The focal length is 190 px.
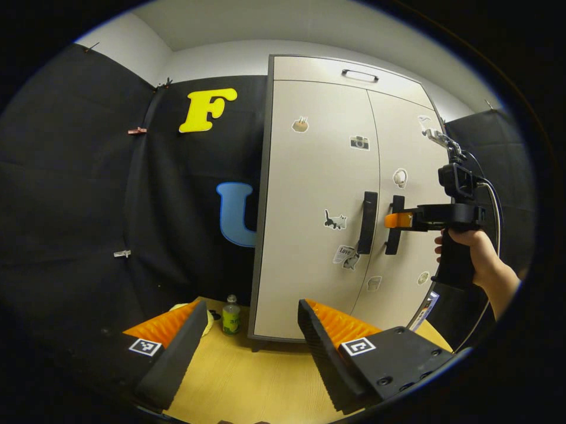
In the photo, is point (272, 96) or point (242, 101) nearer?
point (272, 96)

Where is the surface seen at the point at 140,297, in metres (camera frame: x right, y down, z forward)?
(-0.784, 0.565, 0.739)

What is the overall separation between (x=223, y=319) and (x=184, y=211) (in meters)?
0.560

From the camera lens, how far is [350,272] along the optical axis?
418 mm

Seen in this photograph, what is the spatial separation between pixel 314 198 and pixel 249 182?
440mm

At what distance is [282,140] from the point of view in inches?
15.85

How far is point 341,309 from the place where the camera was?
427mm

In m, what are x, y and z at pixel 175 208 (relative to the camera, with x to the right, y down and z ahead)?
(-0.490, -0.022, 0.768)

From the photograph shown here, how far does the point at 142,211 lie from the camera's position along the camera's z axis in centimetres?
73.6

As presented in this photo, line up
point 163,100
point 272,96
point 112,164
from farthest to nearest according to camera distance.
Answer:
1. point 163,100
2. point 112,164
3. point 272,96

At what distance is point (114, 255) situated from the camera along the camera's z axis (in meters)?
0.613

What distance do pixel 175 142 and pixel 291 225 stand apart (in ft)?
2.538

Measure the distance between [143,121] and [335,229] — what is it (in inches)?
43.00

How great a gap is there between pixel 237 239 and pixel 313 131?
59.2 centimetres

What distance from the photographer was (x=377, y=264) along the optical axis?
0.412 meters

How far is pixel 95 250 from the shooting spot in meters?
0.501

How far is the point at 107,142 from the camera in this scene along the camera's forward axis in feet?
1.685

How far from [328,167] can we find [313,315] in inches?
14.12

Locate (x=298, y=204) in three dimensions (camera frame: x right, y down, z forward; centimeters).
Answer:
(3.3, -2.0, 40.9)

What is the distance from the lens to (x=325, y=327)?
96 millimetres

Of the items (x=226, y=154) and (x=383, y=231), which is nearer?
(x=383, y=231)

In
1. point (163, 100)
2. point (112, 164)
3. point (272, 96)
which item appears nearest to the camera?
point (272, 96)
